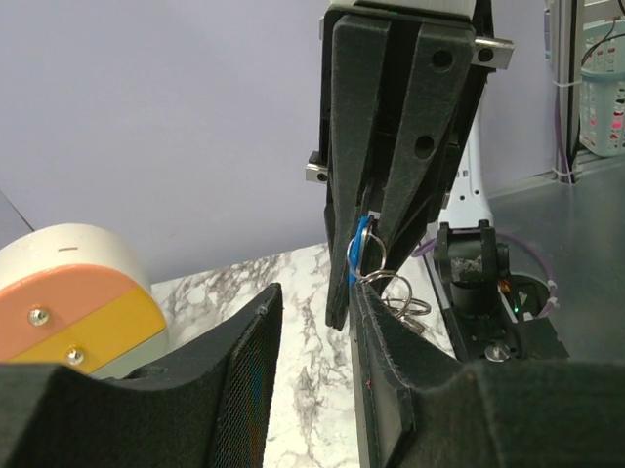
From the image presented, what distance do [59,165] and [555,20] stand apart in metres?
0.885

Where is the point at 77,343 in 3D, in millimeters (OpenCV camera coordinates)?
(-305, 143, 562)

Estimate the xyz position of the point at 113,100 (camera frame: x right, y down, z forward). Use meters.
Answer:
(-0.339, -0.228, 0.742)

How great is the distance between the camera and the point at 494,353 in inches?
20.27

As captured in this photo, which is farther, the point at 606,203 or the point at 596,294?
the point at 606,203

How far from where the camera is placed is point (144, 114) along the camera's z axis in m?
0.754

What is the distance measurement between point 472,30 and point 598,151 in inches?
31.25

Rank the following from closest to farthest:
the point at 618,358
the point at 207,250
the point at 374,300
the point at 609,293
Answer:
the point at 374,300, the point at 618,358, the point at 609,293, the point at 207,250

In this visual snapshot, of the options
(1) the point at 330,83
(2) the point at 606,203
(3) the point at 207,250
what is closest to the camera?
(1) the point at 330,83

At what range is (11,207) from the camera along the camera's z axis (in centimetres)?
85.5

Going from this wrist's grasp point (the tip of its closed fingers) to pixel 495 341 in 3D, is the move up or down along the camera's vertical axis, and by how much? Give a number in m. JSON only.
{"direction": "down", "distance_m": 0.118}

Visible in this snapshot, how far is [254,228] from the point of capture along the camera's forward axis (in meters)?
0.884

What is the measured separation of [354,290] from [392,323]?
0.112 ft

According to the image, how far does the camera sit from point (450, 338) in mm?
567

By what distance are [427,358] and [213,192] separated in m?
0.796

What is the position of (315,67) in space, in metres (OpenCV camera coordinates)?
(0.006, -0.276, 0.705)

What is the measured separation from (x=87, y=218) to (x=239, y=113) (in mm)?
395

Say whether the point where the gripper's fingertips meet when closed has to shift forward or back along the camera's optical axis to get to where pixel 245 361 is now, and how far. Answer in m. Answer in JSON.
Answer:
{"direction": "back", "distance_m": 0.063}

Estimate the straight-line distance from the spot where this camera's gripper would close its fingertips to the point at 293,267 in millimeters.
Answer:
658

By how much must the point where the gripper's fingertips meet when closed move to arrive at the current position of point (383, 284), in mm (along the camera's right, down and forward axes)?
(30, 2, 36)

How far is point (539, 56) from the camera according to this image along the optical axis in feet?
2.221

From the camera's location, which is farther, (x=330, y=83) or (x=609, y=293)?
(x=609, y=293)

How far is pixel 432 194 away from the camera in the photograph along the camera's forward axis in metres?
0.203

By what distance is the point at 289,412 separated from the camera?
1.803ft

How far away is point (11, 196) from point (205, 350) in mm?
952

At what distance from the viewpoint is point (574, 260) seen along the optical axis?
601 mm

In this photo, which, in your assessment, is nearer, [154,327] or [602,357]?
[602,357]
